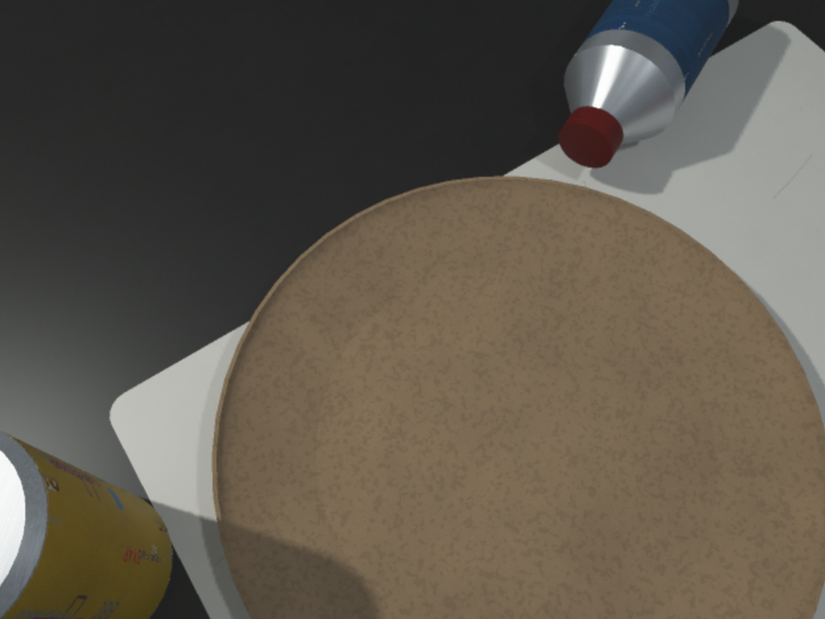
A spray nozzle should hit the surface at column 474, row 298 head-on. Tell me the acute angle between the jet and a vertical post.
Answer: 0°
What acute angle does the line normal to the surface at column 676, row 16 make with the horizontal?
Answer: 75°
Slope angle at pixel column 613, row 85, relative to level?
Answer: 36°
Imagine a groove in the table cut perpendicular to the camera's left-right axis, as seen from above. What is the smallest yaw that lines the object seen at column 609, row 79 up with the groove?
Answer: 31°
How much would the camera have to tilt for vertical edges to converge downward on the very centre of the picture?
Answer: 25°
